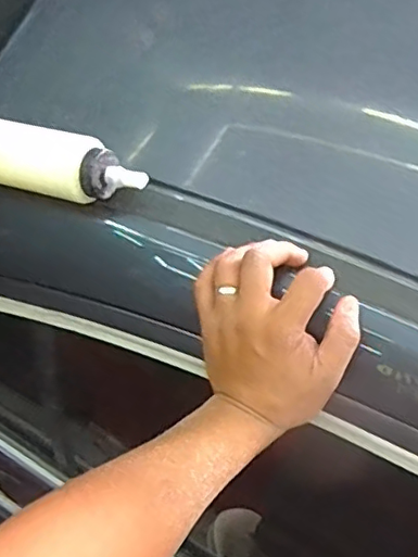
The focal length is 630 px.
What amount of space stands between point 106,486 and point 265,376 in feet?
0.449

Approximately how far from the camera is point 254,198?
535mm

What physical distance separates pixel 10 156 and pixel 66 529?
320 millimetres

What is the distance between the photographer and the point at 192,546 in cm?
75.9

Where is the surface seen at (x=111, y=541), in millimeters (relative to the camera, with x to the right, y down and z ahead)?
(-57, 156, 364)

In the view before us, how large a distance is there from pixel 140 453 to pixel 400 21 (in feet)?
1.464

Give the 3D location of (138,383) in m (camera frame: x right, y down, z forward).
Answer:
(-0.103, 0.158, 0.933)

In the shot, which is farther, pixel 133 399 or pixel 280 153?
pixel 133 399

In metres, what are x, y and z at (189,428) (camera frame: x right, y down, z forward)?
(-0.014, 0.111, 0.455)

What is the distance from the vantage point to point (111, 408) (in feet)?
3.057

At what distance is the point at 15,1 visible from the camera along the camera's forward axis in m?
0.740

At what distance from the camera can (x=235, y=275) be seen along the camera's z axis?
47.0cm

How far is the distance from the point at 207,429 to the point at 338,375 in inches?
4.03

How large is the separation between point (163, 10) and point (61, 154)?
19.6 centimetres

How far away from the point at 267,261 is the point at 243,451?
139mm

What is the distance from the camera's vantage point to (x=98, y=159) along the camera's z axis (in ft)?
1.725

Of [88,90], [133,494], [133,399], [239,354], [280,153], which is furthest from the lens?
[133,399]

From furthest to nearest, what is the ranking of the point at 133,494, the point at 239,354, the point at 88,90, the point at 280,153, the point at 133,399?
the point at 133,399 → the point at 88,90 → the point at 280,153 → the point at 239,354 → the point at 133,494

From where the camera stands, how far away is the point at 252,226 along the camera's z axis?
53.4 cm

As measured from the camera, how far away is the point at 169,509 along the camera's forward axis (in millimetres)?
398

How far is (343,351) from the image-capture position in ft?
1.465
